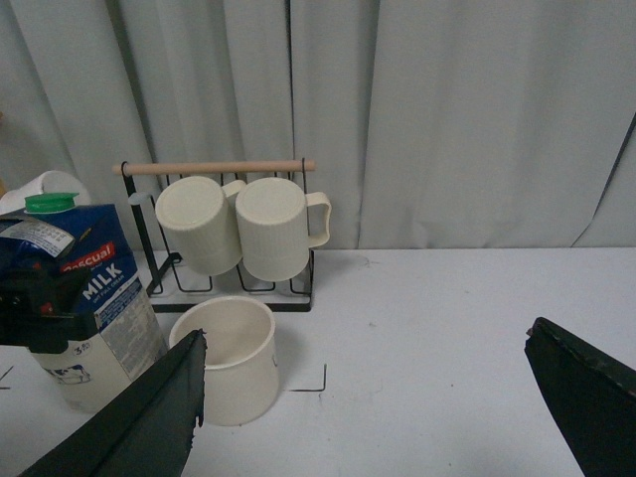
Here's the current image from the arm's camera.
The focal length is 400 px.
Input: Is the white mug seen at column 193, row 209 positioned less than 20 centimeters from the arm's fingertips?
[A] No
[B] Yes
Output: [A]
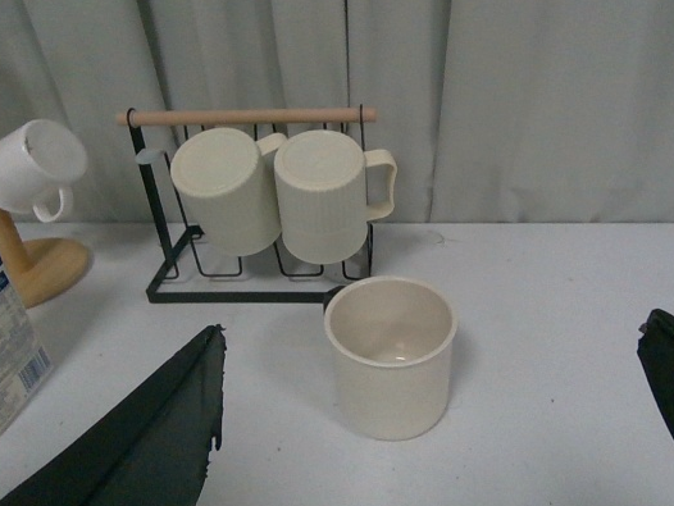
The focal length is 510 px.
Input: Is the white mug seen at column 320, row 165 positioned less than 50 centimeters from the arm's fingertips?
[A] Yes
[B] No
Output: [A]
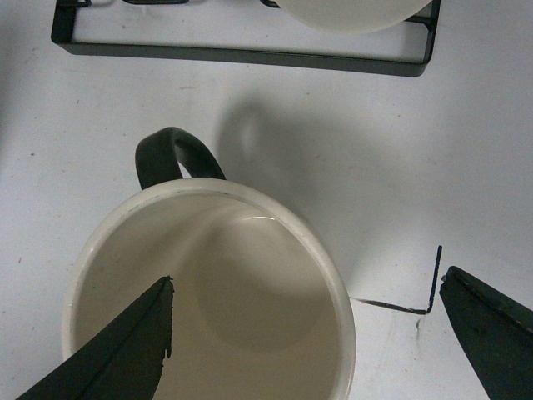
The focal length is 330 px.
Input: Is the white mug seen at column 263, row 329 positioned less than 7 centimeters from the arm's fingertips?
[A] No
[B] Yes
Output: [A]
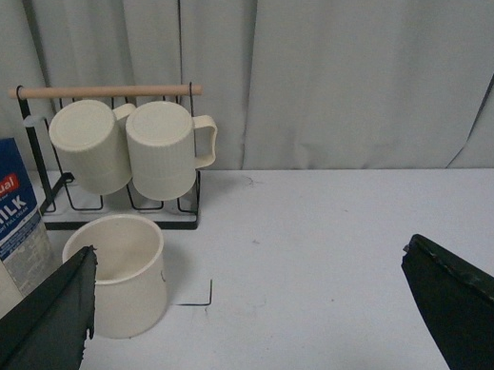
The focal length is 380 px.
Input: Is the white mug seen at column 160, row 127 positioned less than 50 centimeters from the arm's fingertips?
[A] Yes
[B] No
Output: [A]
